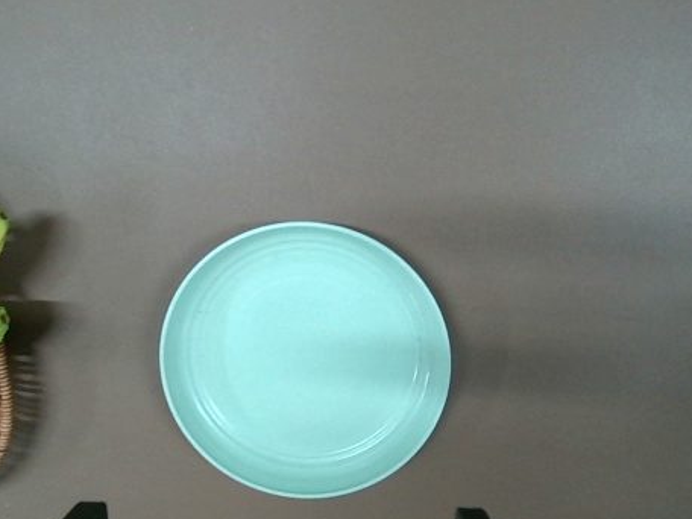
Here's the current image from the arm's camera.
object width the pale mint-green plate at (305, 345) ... 197 mm
